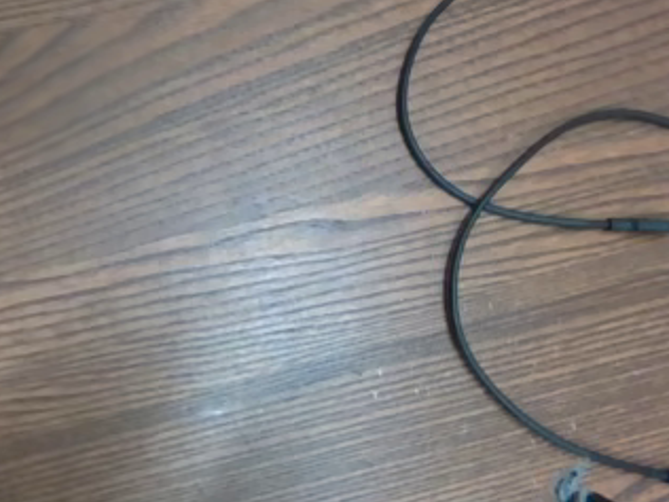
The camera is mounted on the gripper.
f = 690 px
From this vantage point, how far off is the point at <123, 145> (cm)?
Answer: Roughly 32.4 centimetres.
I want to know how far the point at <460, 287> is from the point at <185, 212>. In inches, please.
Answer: Approximately 5.5 inches.
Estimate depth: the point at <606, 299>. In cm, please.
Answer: It's roughly 36.5 centimetres from the lens.
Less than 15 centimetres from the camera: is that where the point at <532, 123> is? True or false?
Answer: false
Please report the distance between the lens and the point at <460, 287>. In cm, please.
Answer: The depth is 34.9 centimetres.
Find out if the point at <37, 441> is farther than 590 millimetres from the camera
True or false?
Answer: false
